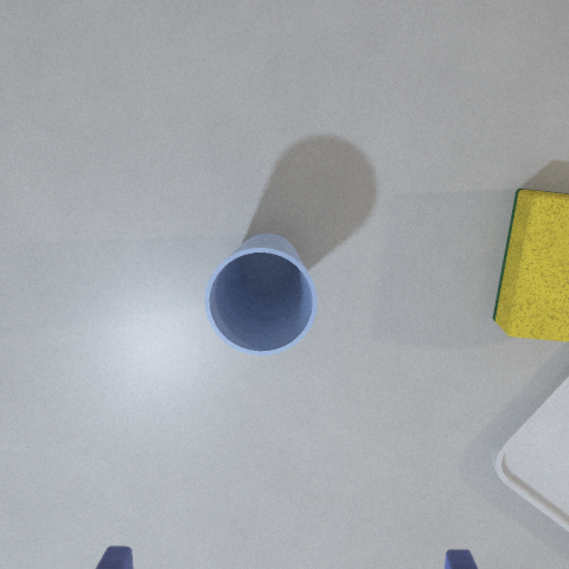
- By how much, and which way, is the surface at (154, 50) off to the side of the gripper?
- 10.8 centimeters left.
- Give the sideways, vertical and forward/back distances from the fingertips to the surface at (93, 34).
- 15.1 centimeters left; 13.6 centimeters up; 39.6 centimeters forward.
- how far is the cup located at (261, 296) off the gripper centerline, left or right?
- 3.5 centimeters left.
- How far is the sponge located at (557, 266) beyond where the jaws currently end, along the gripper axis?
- 36.3 centimeters.
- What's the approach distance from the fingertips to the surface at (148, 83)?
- 39.7 centimeters.
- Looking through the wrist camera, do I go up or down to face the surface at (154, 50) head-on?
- Up.
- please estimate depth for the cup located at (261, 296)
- 51.0 centimeters.
